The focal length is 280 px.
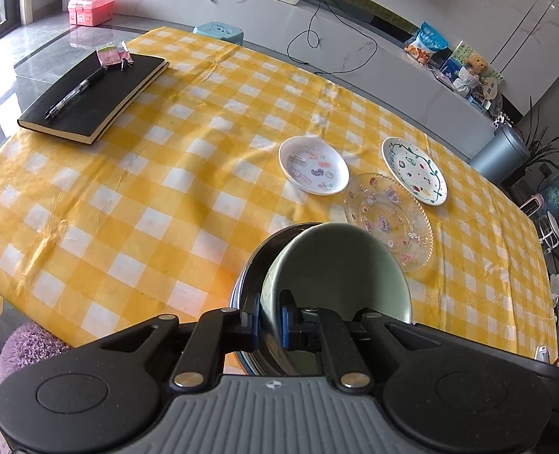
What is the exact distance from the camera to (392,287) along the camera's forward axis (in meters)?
0.169

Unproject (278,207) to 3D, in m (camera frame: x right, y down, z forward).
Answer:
(-0.001, -0.022, 0.329)

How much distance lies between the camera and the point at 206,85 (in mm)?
409

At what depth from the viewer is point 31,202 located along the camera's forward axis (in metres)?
0.226

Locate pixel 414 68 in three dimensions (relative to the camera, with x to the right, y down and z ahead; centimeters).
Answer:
(76.4, -88.7, 128.1)

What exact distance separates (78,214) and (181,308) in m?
0.150

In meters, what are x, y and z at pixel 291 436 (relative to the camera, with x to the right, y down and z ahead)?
(0.003, 0.039, 0.043)

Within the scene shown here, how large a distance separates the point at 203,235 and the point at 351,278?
161mm

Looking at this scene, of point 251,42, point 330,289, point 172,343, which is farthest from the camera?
point 251,42

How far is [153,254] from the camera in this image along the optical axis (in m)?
0.254

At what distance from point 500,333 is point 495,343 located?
0.032 meters

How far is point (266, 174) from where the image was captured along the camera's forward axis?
0.350m

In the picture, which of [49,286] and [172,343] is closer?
[172,343]

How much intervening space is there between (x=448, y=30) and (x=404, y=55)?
1.299 feet

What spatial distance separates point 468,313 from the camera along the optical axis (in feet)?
1.145

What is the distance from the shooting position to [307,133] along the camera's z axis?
1.376ft

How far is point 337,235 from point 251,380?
0.120 metres

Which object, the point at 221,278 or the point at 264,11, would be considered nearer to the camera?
the point at 221,278

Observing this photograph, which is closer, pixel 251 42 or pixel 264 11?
pixel 264 11

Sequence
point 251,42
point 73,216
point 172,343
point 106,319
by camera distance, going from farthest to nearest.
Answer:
point 251,42
point 73,216
point 106,319
point 172,343

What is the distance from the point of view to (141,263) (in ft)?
0.803

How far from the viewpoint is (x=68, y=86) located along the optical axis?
0.952ft

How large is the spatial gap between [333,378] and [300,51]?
168.1 centimetres
